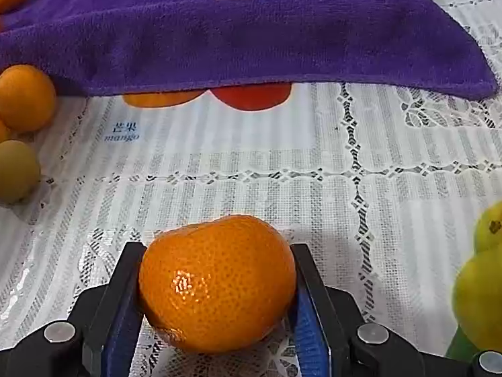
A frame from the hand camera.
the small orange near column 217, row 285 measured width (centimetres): 3.8
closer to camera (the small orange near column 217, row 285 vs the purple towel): small orange
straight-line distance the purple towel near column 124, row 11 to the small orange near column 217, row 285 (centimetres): 13.3
